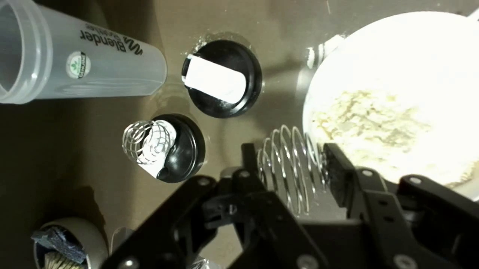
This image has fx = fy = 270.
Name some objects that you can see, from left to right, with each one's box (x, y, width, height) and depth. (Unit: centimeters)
1. clear plastic shaker bottle: [0, 0, 167, 104]; 21.8 cm
2. dark blue cloth: [31, 226, 55, 38]; 40.3 cm
3. wire whisk ball: [122, 120, 52, 44]; 34.3 cm
4. black bottle lid: [152, 114, 53, 69]; 35.8 cm
5. black bottle lid: [182, 40, 80, 78]; 31.6 cm
6. white bowl: [302, 12, 177, 188]; 21.6 cm

